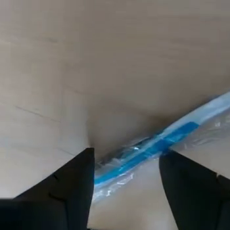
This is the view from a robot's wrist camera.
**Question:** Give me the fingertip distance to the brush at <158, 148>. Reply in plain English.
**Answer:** 1.6 cm, roughly.

